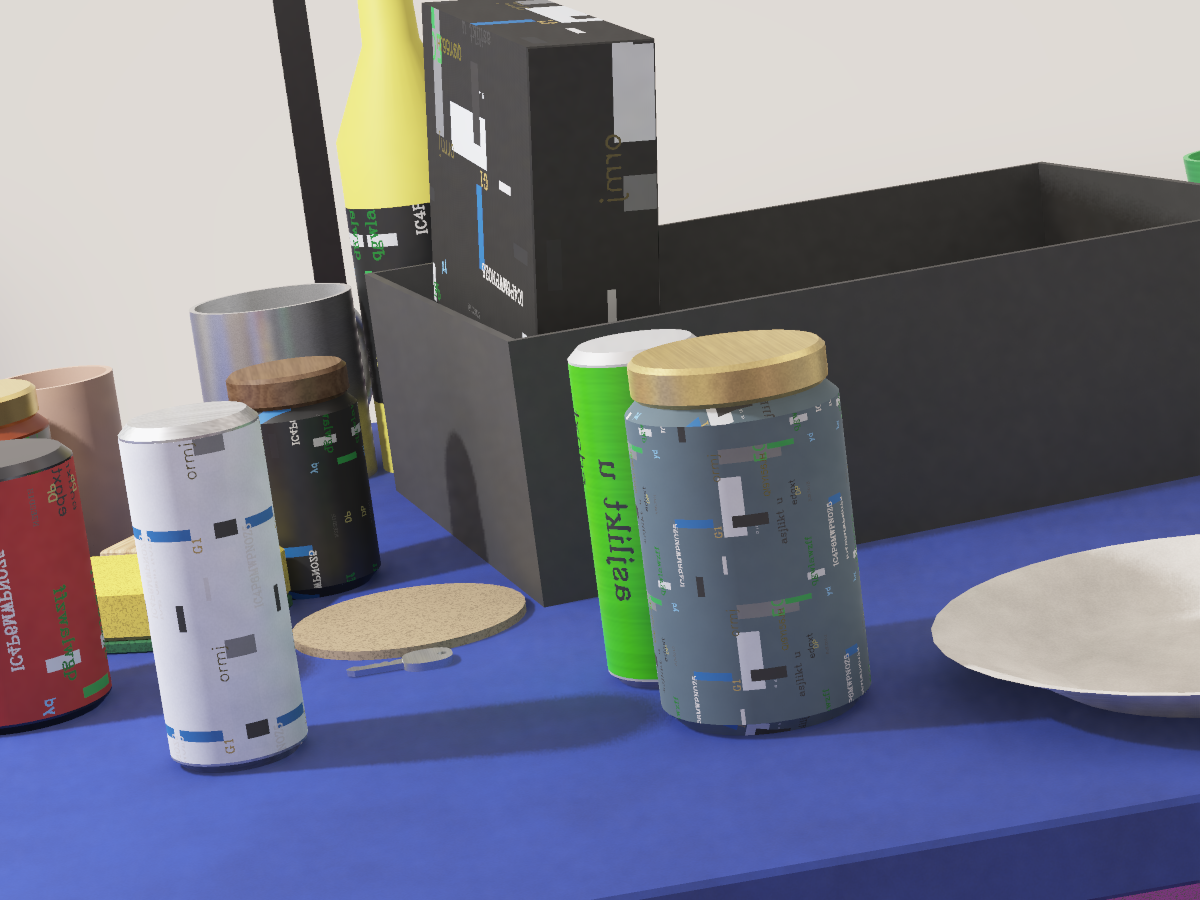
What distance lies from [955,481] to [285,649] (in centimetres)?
36.5

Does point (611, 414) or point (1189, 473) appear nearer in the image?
point (611, 414)

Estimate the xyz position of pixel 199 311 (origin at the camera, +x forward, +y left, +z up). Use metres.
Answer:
(1.548, 0.225, 0.078)

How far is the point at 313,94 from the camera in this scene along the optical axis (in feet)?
12.13

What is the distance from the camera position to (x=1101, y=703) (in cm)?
96.4

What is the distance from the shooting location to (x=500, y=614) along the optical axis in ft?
3.93

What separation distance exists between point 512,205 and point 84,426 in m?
0.28

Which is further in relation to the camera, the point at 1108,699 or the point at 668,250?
the point at 668,250

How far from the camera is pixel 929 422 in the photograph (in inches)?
49.39

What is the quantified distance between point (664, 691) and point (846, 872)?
0.544ft

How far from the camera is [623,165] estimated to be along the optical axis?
1.26m

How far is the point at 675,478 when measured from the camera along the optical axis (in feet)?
3.22

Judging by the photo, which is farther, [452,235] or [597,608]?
[452,235]

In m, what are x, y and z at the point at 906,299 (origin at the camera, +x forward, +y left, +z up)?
(1.242, -0.138, 0.068)

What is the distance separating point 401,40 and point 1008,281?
16.26 inches

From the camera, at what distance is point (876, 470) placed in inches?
49.24

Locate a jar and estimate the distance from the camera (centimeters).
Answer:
(314, 471), 126.8 centimeters

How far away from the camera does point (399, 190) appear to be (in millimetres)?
1497

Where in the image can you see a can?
(213,585)
